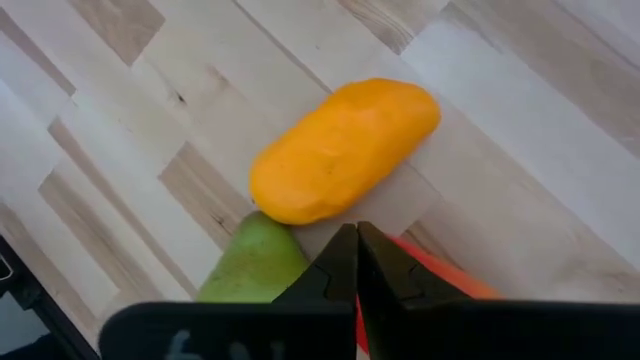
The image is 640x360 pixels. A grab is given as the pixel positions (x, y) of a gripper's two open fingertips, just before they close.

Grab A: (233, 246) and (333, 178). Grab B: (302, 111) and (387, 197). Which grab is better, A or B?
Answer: B

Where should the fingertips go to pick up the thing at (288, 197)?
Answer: [[266, 137], [357, 226]]

